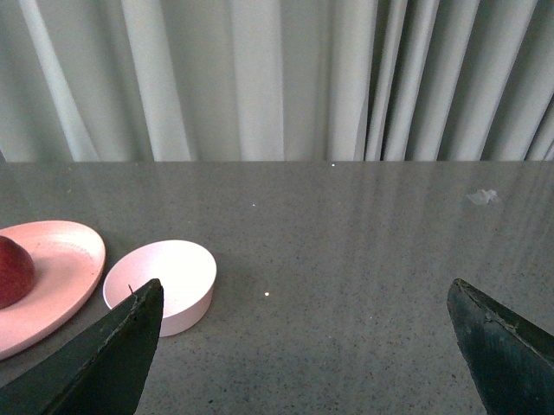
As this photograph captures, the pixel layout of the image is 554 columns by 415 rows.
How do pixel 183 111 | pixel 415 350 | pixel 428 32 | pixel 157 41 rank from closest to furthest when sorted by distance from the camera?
pixel 415 350 → pixel 428 32 → pixel 157 41 → pixel 183 111

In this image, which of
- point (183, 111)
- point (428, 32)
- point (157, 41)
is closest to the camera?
point (428, 32)

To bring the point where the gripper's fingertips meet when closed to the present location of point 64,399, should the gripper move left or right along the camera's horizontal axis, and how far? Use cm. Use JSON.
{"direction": "left", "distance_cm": 4.5}

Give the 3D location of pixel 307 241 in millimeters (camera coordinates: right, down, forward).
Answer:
(44, 43, 497)

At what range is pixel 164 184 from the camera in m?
0.65

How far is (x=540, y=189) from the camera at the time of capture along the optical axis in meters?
0.63

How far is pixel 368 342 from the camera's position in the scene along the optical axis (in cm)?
35.5

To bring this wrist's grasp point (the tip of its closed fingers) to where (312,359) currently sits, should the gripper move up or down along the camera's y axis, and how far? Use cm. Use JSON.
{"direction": "down", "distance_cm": 12.4}

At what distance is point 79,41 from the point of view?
0.60 meters

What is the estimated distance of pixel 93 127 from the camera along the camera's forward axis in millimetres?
689

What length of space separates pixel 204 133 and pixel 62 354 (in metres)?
0.69

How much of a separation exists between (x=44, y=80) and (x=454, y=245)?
2.547ft

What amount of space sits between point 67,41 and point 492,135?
32.32 inches

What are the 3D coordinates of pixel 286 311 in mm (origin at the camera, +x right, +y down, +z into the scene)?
(11, 113, 390)

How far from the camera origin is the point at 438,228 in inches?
20.60

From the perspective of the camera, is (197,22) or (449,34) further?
(197,22)

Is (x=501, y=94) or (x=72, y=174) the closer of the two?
(x=501, y=94)

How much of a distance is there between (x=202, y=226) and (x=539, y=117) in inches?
25.51

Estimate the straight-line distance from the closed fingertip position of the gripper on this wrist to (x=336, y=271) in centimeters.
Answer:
35.5

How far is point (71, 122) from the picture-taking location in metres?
0.69

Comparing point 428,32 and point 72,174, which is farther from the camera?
point 72,174

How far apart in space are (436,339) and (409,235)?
0.599ft

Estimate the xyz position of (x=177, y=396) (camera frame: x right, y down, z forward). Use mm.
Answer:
(-90, 167, 308)

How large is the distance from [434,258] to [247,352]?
0.930 ft

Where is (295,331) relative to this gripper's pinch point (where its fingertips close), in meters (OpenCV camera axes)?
(0.012, 0.106, 0.267)

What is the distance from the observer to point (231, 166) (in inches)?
28.41

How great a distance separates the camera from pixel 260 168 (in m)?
0.71
